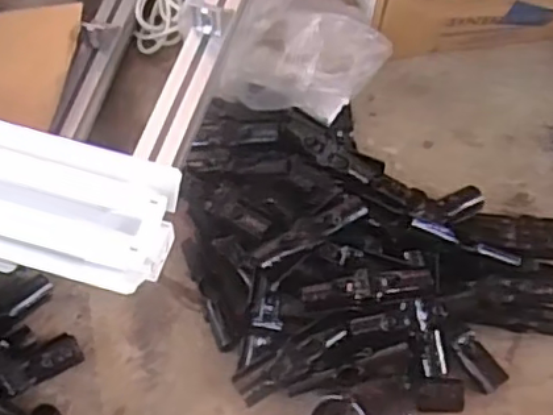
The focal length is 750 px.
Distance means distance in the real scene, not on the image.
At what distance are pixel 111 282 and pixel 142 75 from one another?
1.451 ft

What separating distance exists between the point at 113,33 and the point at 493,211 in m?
0.529

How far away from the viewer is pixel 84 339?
2.647 ft

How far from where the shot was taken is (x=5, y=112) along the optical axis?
0.938 metres

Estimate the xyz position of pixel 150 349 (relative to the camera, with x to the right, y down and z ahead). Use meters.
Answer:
(-0.133, 0.151, 0.798)

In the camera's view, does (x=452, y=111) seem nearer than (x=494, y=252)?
No

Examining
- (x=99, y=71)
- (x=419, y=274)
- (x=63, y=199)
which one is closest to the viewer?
(x=63, y=199)

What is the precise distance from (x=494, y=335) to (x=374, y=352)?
15.6 cm

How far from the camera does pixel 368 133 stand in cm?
95.5

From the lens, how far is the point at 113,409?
767mm

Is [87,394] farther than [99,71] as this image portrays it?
No

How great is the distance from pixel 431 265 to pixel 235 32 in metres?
0.364

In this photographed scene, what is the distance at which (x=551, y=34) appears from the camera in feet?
3.604

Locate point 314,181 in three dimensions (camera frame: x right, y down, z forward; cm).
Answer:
(4.4, -3.1, 88.5)

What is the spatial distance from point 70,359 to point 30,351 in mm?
41

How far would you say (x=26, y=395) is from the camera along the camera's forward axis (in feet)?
2.515

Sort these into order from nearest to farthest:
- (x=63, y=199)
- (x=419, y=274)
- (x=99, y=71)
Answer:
(x=63, y=199)
(x=419, y=274)
(x=99, y=71)

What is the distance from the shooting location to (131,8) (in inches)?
40.11

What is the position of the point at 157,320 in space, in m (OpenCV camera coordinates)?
(-0.128, 0.122, 0.811)

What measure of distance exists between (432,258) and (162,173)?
0.302 metres

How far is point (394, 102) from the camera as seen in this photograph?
0.996 m

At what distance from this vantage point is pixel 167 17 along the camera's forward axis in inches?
40.68

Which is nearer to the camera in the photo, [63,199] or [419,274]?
[63,199]
